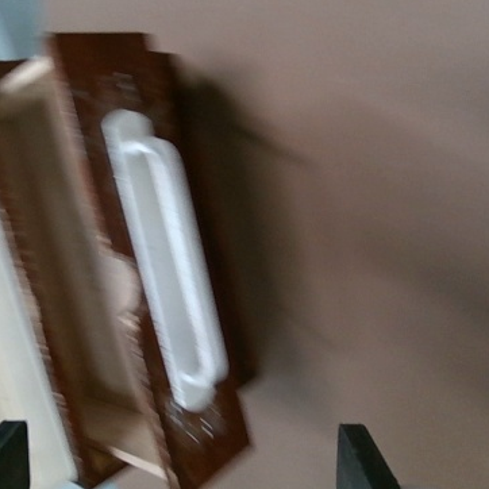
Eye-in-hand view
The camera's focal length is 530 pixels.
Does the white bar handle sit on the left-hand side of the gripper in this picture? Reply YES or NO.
YES
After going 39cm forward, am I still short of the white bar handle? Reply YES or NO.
NO
